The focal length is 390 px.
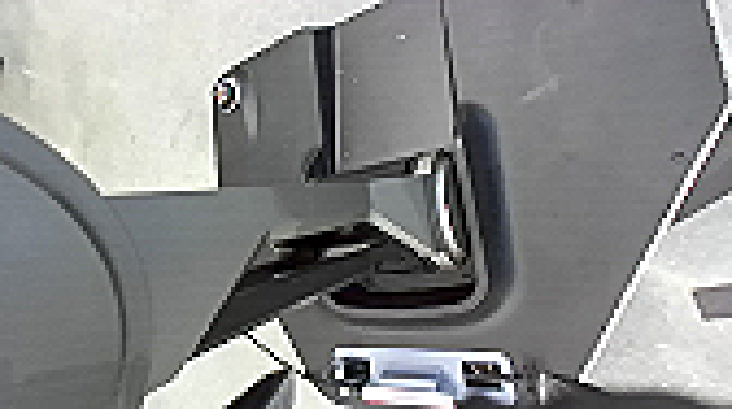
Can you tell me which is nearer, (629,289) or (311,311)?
(629,289)

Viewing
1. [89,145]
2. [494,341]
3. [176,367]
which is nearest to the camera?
[176,367]

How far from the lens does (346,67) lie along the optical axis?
0.58m

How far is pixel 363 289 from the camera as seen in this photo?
519 millimetres

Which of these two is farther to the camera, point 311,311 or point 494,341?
point 311,311

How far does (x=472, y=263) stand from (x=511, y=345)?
0.09 m

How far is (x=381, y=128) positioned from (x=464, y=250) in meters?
0.23

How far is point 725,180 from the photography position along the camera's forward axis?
0.35 m

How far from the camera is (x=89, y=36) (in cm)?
120.4

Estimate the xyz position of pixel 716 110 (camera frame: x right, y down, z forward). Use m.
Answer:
(0.288, -0.077, 0.321)

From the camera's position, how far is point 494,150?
40.9cm

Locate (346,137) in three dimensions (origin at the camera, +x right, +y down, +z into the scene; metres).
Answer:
(-0.027, -0.097, 0.562)

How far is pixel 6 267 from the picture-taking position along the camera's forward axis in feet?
0.33

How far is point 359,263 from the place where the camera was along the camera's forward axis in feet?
0.99

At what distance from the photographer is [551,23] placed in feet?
1.29

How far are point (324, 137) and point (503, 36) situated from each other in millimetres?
255

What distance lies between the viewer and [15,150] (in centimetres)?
11.4

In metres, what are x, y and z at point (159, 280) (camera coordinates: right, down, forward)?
(-0.076, 0.028, 0.146)

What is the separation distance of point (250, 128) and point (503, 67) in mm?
382

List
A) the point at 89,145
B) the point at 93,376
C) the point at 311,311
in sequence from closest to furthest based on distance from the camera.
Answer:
the point at 93,376 < the point at 311,311 < the point at 89,145

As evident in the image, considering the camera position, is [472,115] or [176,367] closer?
[176,367]

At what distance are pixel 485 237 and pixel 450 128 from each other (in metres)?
0.14
